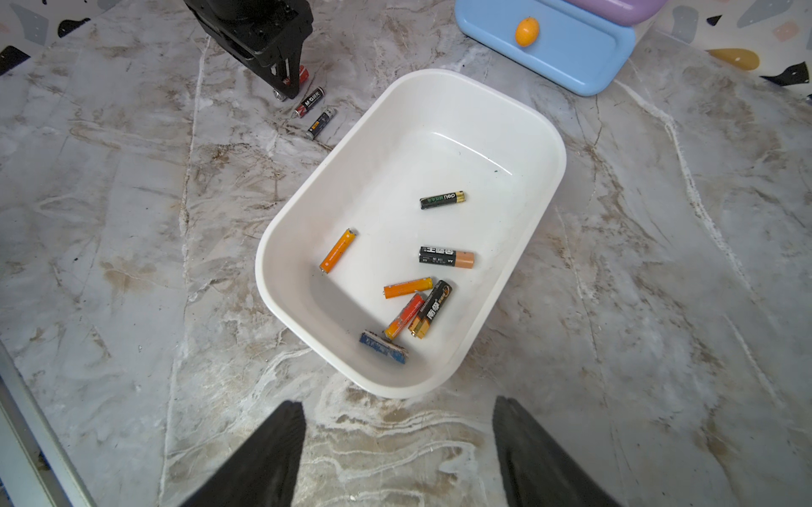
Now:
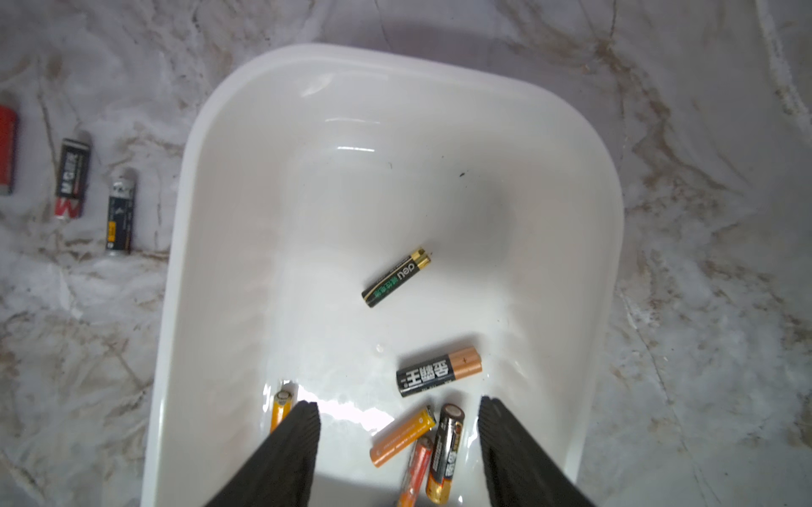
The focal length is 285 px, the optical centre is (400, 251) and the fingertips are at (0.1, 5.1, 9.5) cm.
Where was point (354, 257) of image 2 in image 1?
[421, 185]
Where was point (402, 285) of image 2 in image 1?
[444, 206]
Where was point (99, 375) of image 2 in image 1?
[259, 185]
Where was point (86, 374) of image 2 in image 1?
[254, 182]
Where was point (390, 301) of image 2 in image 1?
[434, 211]
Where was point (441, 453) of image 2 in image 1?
[429, 302]
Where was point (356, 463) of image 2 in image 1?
[370, 293]
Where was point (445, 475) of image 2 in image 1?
[426, 316]
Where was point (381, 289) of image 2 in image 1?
[432, 199]
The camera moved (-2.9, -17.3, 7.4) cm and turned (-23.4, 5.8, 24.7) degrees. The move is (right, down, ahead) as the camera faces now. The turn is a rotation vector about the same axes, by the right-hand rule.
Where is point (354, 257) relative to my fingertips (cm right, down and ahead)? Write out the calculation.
Same point in image 1: (421, 185)
Lens distortion: small
Without the rotation = (421, 185) rotated by (23.4, -5.8, -24.7) degrees = (329, 47)
Parallax in y = 47 - 257 = -210 px
Pixels from centre = 47 - 251 = -204 px
Depth = (focal length · move down - pixels from centre · move ahead) / parallax = (285 · (-17.3) - (-204) · 7.4) / (-210) = (-4930.5 - (-1509.6)) / (-210) = -3420.9 / (-210) = 16.3 cm
Right of the camera = (x - centre x) · depth / focal length = (354 - 400) · 16.3 / 285 = -2.6 cm
Down from the camera = (y - centre y) · depth / focal length = (257 - 251) · 16.3 / 285 = 0.3 cm
Offset = (right, down, depth) - fingertips = (-2.6, 0.3, 16.3) - (0.1, 5.1, 9.5) = (-2.7, -4.8, 6.8) cm
Would closing now pinch that exact spot? no
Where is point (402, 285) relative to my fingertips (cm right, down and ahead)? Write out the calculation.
Same point in image 1: (444, 206)
Lens distortion: small
Without the rotation = (444, 206) rotated by (23.4, -5.8, -24.7) degrees = (366, 64)
Parallax in y = 64 - 285 = -221 px
Pixels from centre = 64 - 251 = -187 px
Depth = (focal length · move down - pixels from centre · move ahead) / parallax = (285 · (-17.3) - (-187) · 7.4) / (-221) = (-4930.5 - (-1383.8)) / (-221) = -3546.7 / (-221) = 16.0 cm
Right of the camera = (x - centre x) · depth / focal length = (402 - 400) · 16.0 / 285 = 0.1 cm
Down from the camera = (y - centre y) · depth / focal length = (285 - 251) · 16.0 / 285 = 1.9 cm
Offset = (right, down, depth) - fingertips = (0.1, 1.9, 16.0) - (0.1, 5.1, 9.5) = (0.0, -3.2, 6.5) cm
Would closing now pinch that exact spot? no
